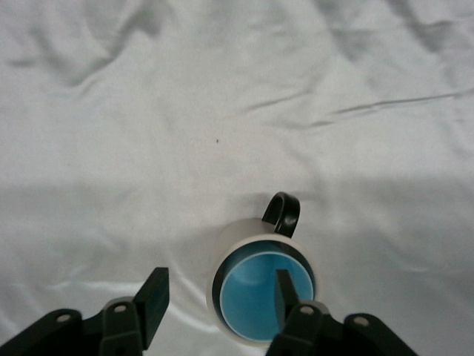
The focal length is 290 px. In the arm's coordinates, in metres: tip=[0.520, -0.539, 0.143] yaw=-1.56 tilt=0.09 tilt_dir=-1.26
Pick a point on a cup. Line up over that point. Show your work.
Cup: at (254, 248)
Where the gripper would land: (219, 267)
Gap right in the image: about 0.025 m
Gap up in the image: about 0.010 m
Image right, in the arm's axes = (cos(yaw), sin(yaw)) = (cos(-1.56), sin(-1.56)) = (0.011, -1.000)
Image up, in the arm's axes = (-sin(yaw), cos(yaw)) = (1.000, 0.011)
Move = gap right * image right + gap up * image up = 0.025 * (0.011, -1.000) + 0.010 * (1.000, 0.011) = (0.010, -0.025) m
Target = tip + move = (0.520, -0.539) + (0.010, -0.025) = (0.530, -0.564) m
Distance to move = sqrt(0.010^2 + (-0.025)^2) = 0.027 m
Lined up before the move (within 0.02 m)? 0.027 >= 0.02, so no
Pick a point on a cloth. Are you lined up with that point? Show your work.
Cloth: at (157, 118)
Where the gripper would land: (219, 267)
Gap right in the image: about -0.059 m
Gap up in the image: about 0.120 m
Image right, in the arm's axes = (cos(yaw), sin(yaw)) = (cos(-1.56), sin(-1.56)) = (0.011, -1.000)
Image up, in the arm's axes = (-sin(yaw), cos(yaw)) = (1.000, 0.011)
Move = gap right * image right + gap up * image up = -0.059 * (0.011, -1.000) + 0.120 * (1.000, 0.011) = (0.119, 0.060) m
Target = tip + move = (0.520, -0.539) + (0.119, 0.060) = (0.639, -0.479) m
Distance to move = sqrt(0.119^2 + 0.060^2) = 0.133 m
Lined up (within 0.02 m)? 0.133 >= 0.02, so no
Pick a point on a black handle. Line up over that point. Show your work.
Black handle: at (282, 213)
Where the gripper would land: (219, 267)
Gap right in the image: about 0.053 m
Gap up in the image: about 0.029 m
Image right, in the arm's axes = (cos(yaw), sin(yaw)) = (cos(-1.56), sin(-1.56)) = (0.011, -1.000)
Image up, in the arm's axes = (-sin(yaw), cos(yaw)) = (1.000, 0.011)
Move = gap right * image right + gap up * image up = 0.053 * (0.011, -1.000) + 0.029 * (1.000, 0.011) = (0.030, -0.053) m
Target = tip + move = (0.520, -0.539) + (0.030, -0.053) = (0.550, -0.592) m
Distance to move = sqrt(0.030^2 + (-0.053)^2) = 0.061 m
Lined up before the move (within 0.02 m)? 0.061 >= 0.02, so no
